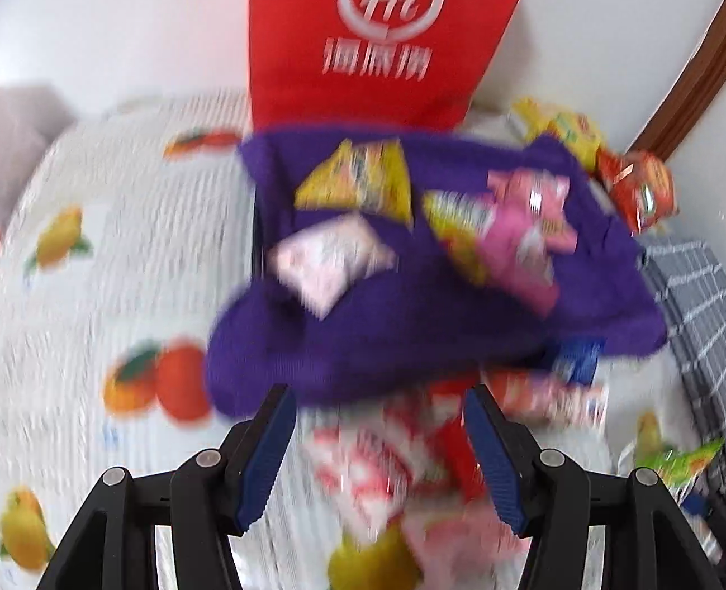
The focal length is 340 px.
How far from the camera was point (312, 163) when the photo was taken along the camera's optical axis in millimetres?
268

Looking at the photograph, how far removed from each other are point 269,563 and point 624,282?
0.355m

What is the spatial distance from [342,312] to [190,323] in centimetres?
9.9

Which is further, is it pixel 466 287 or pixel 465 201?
pixel 466 287

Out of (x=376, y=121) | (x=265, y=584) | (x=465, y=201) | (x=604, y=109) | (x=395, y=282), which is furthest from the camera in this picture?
(x=604, y=109)

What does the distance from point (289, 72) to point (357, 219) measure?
0.154m

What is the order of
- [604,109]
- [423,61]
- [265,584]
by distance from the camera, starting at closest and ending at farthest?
1. [265,584]
2. [423,61]
3. [604,109]

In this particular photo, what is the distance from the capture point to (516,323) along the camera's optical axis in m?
0.233

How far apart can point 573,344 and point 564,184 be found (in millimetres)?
168

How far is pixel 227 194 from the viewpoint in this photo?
257 mm

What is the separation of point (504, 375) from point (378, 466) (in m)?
0.092

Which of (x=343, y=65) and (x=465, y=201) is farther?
(x=343, y=65)

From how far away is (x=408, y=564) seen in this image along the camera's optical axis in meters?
0.146

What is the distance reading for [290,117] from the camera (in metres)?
0.298

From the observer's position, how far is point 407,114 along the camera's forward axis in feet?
1.028

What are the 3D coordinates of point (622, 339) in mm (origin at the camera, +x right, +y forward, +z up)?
(206, 216, -35)

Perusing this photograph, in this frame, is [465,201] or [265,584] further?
[465,201]

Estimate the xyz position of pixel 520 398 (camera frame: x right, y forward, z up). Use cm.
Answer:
(9.1, 17.9, -6.0)

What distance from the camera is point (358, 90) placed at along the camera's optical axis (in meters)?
0.279

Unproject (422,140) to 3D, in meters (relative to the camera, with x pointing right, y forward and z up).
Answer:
(0.052, 0.284, 0.139)

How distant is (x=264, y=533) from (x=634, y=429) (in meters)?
0.286

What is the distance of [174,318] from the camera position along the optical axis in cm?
19.8

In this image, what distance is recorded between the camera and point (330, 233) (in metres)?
0.227
